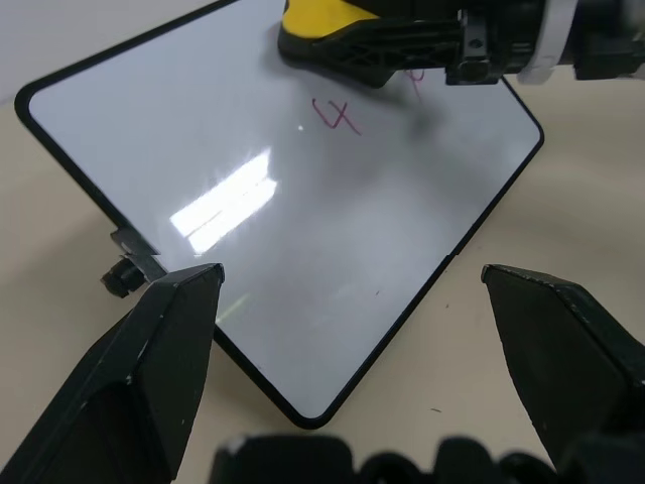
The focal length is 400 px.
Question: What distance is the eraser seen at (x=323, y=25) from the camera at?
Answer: 197 millimetres

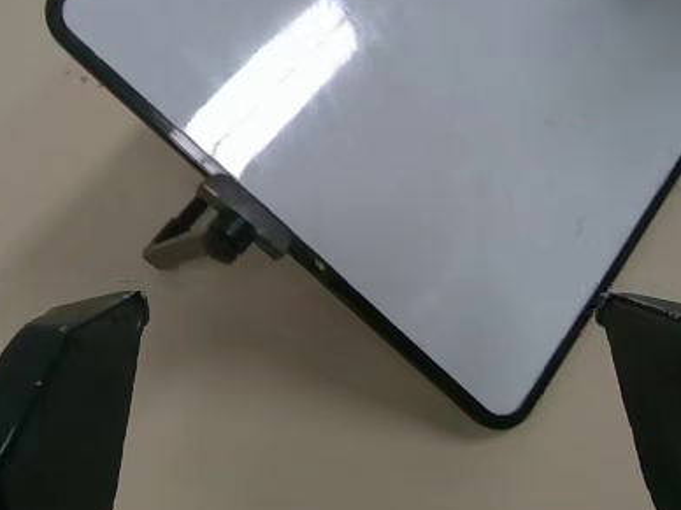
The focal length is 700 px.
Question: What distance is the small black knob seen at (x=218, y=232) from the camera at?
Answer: 194 millimetres

